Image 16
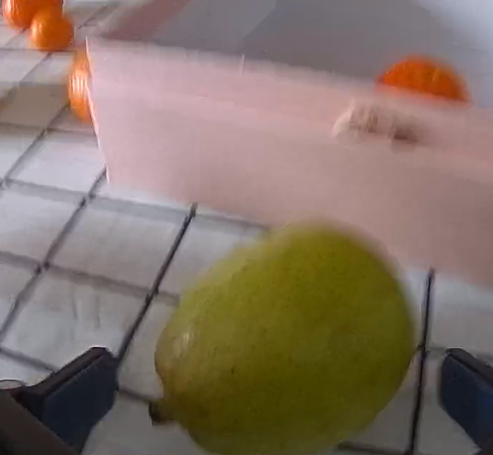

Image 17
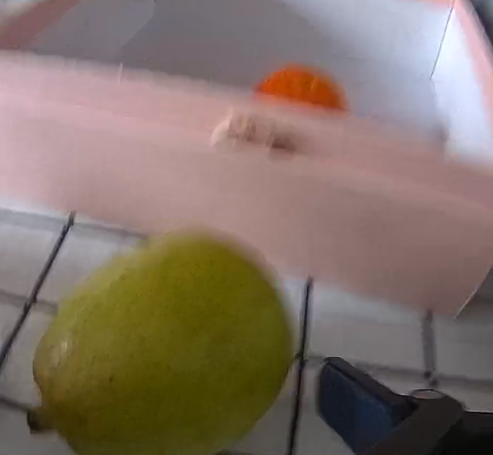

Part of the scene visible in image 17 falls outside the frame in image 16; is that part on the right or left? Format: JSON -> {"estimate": "right"}
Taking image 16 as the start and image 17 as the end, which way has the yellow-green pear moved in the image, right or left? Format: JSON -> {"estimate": "left"}
